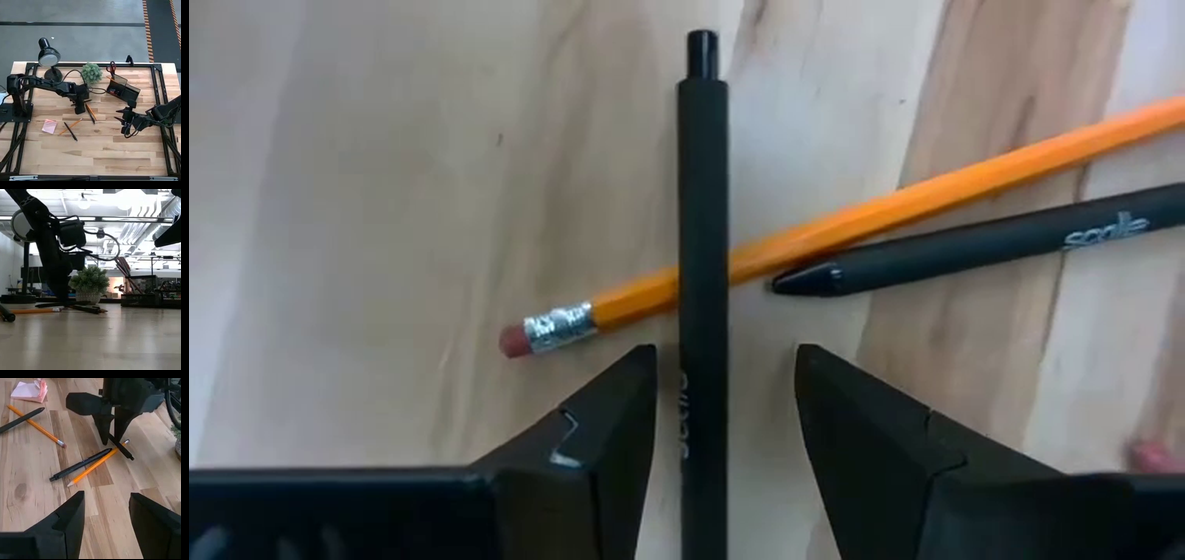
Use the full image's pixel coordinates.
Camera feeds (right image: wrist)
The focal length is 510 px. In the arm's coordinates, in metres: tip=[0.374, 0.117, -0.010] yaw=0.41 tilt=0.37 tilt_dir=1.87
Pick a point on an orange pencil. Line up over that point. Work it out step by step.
Orange pencil: pixel (843, 234)
Where the gripper would land: (737, 372)
Gap right in the image ~ 0.023 m
Gap up in the image ~ 0.029 m
Image right, in the arm's axes = (cos(yaw), sin(yaw)) = (cos(0.41), sin(0.41)) = (0.917, 0.399)
Image up, in the arm's axes = (-sin(yaw), cos(yaw)) = (-0.399, 0.917)
Move = gap right * image right + gap up * image up = 0.023 * (0.917, 0.399) + 0.029 * (-0.399, 0.917) = (0.010, 0.036) m
Target = tip + move = (0.374, 0.117) + (0.010, 0.036) = (0.384, 0.153) m
Length of the move = sqrt(0.010**2 + 0.036**2) = 0.037 m
Lined up already (within 0.02 m)? 0.037 >= 0.02, so no
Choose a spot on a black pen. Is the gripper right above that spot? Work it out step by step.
Black pen: pixel (703, 281)
Where the gripper would land: (737, 372)
Gap right in the image ~ -0.008 m
Gap up in the image ~ 0.020 m
Image right, in the arm's axes = (cos(yaw), sin(yaw)) = (cos(0.41), sin(0.41)) = (0.917, 0.399)
Image up, in the arm's axes = (-sin(yaw), cos(yaw)) = (-0.399, 0.917)
Move = gap right * image right + gap up * image up = -0.008 * (0.917, 0.399) + 0.020 * (-0.399, 0.917) = (-0.015, 0.015) m
Target = tip + move = (0.374, 0.117) + (-0.015, 0.015) = (0.359, 0.132) m
Length of the move = sqrt((-0.015)**2 + 0.015**2) = 0.021 m
Lined up (within 0.02 m)? 0.021 >= 0.02, so no
